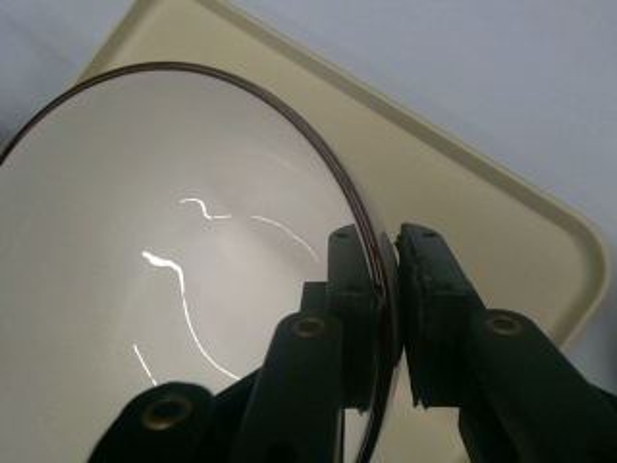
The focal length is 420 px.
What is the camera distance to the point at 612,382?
206 millimetres

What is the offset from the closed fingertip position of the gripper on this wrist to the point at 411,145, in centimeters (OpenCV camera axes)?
(4.6, -6.0, 14.7)

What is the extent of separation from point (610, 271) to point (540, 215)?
45mm

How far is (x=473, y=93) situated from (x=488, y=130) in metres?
0.027

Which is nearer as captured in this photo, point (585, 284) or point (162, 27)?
point (585, 284)

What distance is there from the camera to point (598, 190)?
223 millimetres

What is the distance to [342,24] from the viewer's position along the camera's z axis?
0.292 m

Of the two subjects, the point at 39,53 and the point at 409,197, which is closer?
the point at 409,197

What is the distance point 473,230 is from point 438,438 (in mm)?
118

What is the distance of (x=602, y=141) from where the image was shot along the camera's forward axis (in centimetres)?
22.7

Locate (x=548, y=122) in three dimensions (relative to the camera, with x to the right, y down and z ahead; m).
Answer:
(0.144, -0.065, 0.238)

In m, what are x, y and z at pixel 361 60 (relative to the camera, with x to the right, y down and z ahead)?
(0.036, -0.116, 0.282)

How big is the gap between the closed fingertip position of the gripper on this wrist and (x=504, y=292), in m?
0.150

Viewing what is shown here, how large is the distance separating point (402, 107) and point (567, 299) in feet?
0.478

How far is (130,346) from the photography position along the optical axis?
0.157 m

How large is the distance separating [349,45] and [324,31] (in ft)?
0.074

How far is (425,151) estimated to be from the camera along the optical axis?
0.255 m

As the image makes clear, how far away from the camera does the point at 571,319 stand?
20.8cm

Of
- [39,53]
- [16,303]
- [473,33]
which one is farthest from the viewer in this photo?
[39,53]

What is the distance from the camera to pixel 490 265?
0.232m

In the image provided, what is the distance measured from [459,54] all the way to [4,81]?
37.4cm

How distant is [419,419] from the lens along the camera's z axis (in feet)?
0.749

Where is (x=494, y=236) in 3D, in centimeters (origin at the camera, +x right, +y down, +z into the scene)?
(10.8, 0.3, 23.4)

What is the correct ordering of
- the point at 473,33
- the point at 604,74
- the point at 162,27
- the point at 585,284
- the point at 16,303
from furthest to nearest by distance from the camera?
the point at 162,27, the point at 473,33, the point at 604,74, the point at 585,284, the point at 16,303

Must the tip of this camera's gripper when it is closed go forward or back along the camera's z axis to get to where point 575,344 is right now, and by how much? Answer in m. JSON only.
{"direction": "forward", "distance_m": 0.103}

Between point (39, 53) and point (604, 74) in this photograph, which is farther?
point (39, 53)

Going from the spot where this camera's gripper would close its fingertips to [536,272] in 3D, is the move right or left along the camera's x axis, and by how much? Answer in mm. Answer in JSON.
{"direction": "right", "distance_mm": 108}
